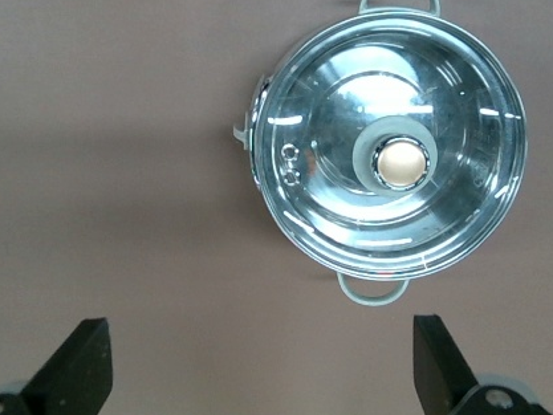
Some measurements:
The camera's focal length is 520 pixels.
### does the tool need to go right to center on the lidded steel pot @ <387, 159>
Yes

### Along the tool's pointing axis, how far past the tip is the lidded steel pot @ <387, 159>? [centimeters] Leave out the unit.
24.1

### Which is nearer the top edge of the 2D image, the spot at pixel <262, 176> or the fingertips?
The spot at pixel <262, 176>

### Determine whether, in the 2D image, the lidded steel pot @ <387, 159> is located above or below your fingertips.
Above

